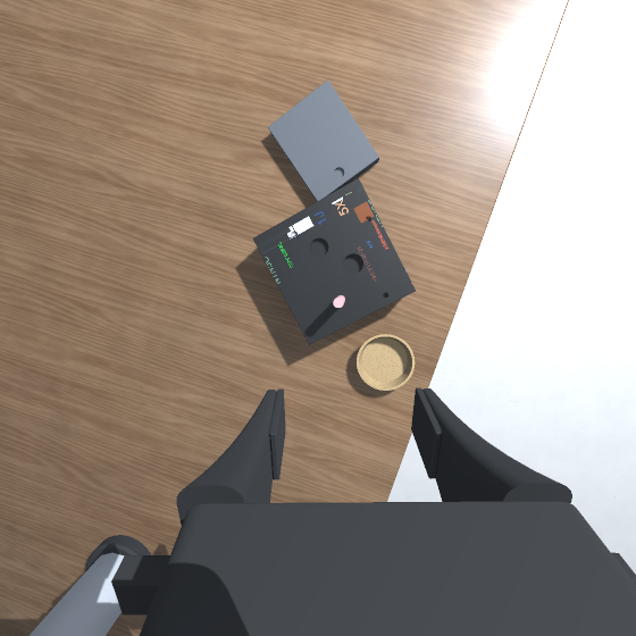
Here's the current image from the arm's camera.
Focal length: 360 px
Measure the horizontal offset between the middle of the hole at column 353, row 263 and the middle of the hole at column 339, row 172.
About 10 cm.
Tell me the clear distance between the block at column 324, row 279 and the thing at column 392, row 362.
About 3 cm.
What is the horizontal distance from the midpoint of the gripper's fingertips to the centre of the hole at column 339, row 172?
About 16 cm.
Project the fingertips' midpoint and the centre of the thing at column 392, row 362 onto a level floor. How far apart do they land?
About 6 cm.
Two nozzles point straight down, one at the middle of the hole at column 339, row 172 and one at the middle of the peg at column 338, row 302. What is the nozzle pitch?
About 14 cm.
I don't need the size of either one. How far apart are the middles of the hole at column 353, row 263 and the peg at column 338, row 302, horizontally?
About 4 cm.
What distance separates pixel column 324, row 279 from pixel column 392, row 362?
About 13 cm.
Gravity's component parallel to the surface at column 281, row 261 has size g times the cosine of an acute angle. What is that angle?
About 90°.
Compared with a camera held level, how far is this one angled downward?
About 81°.
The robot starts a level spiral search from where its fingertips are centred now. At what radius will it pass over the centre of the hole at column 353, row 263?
About 6 cm.
